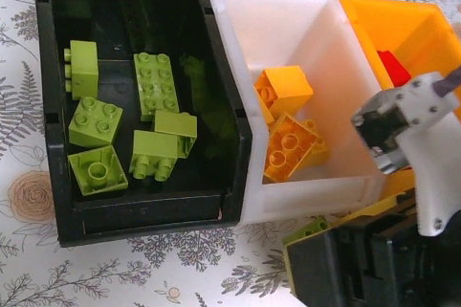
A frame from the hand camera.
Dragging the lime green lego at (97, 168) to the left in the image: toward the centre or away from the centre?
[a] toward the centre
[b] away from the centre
[b]

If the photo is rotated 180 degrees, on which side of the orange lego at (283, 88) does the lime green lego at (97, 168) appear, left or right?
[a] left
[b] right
[b]

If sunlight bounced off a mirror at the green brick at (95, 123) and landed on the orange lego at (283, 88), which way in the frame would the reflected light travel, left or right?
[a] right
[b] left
[a]

